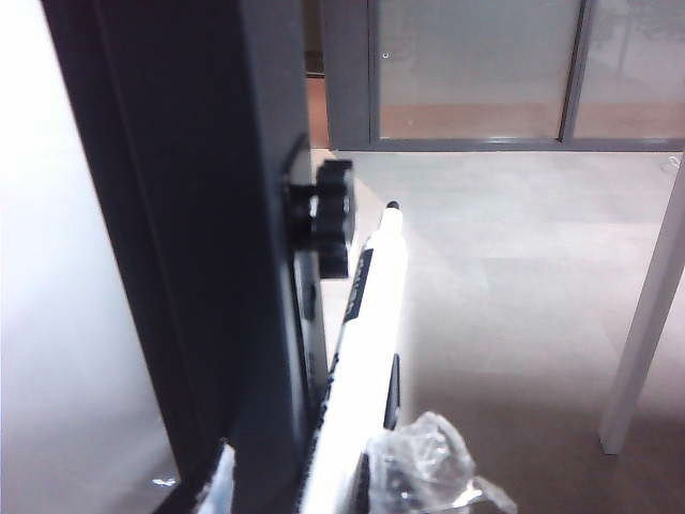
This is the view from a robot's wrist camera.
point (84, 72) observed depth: 7.1cm
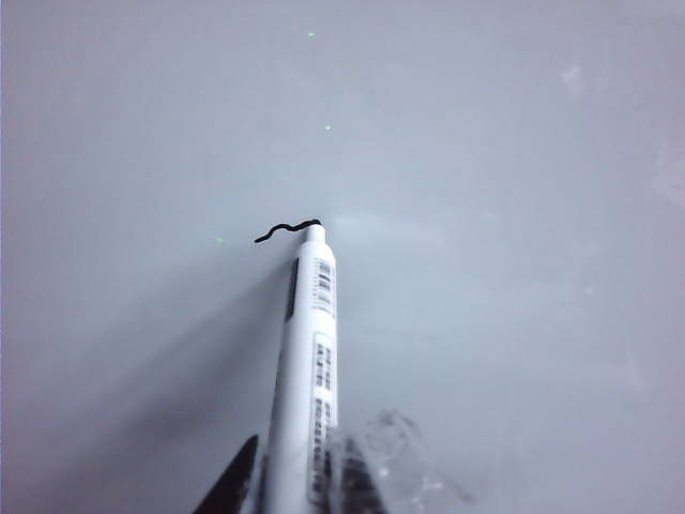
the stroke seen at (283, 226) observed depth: 18.6cm
